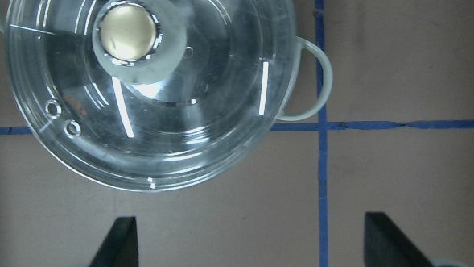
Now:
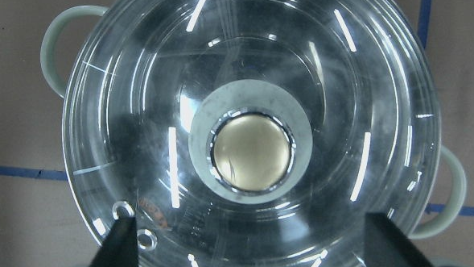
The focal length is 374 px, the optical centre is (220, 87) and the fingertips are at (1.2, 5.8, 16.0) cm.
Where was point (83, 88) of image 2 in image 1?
[20, 16]
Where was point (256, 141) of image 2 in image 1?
[130, 22]
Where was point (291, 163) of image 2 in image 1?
[158, 40]
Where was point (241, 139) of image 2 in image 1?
[119, 21]
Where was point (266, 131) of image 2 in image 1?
[138, 15]
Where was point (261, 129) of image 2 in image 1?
[134, 13]
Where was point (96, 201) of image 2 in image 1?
[33, 103]
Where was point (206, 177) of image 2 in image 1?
[100, 56]
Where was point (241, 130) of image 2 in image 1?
[119, 14]
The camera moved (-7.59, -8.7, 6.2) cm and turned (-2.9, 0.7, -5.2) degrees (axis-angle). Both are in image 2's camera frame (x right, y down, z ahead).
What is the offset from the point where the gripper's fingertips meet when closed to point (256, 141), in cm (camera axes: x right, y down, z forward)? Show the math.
Same point in image 1: (130, 22)
Lens distortion: small
With the camera's turn undone = (130, 22) rotated by (2.9, -0.7, 5.2) degrees = (131, -6)
Shift in y = -6 - 141 = -147 px
Pixels from centre = -6 - 87 = -93 px
Depth = (focal length × move down - pixels from centre × move ahead) / shift = (374 × (-8.7) - (-93) × 6.2) / (-147) = (-3253.8 - (-576.6)) / (-147) = -2677.2 / (-147) = 18.2 cm
Right of the camera = (x - centre x) × depth / focal length = (256 - 220) × 18.2 / 374 = 1.8 cm
Down from the camera = (y - centre y) × depth / focal length = (141 - 87) × 18.2 / 374 = 2.6 cm
Offset = (right, down, depth) - fingertips = (1.8, 2.6, 18.2) - (1.2, 5.8, 16.0) = (0.6, -3.2, 2.2) cm
Would closing now pinch that exact spot? no
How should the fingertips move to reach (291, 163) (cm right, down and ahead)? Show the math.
Same point in image 1: (158, 40)
Lens distortion: small
With the camera's turn undone = (158, 40) rotated by (2.9, -0.7, 5.2) degrees = (158, 15)
Shift in y = 15 - 163 = -148 px
Pixels from centre = 15 - 87 = -72 px
Depth = (focal length × move down - pixels from centre × move ahead) / shift = (374 × (-8.7) - (-72) × 6.2) / (-148) = (-3253.8 - (-446.4)) / (-148) = -2807.4 / (-148) = 19.0 cm
Right of the camera = (x - centre x) × depth / focal length = (291 - 220) × 19.0 / 374 = 3.6 cm
Down from the camera = (y - centre y) × depth / focal length = (163 - 87) × 19.0 / 374 = 3.9 cm
Offset = (right, down, depth) - fingertips = (3.6, 3.9, 19.0) - (1.2, 5.8, 16.0) = (2.4, -1.9, 3.0) cm
Would closing now pinch that exact spot? no
